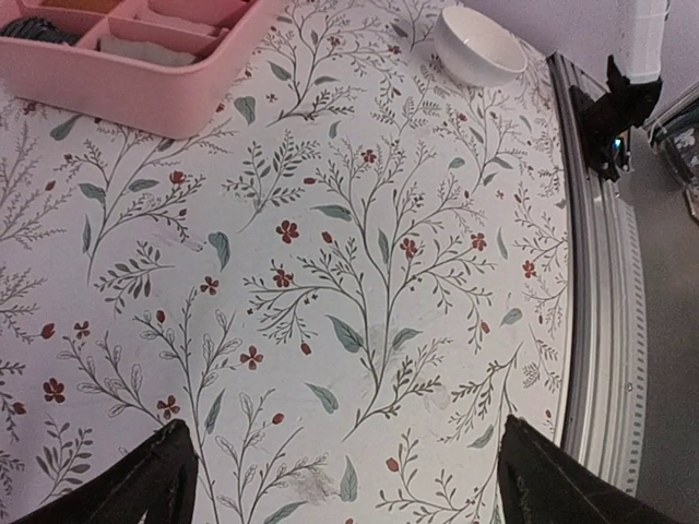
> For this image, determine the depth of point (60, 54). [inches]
about 6.7in
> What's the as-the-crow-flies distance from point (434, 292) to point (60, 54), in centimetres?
about 32.6cm
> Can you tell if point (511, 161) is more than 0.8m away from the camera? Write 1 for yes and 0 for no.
0
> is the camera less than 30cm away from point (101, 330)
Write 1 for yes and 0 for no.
1
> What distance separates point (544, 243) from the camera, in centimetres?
about 34.7cm
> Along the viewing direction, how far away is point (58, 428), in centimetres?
about 16.7cm
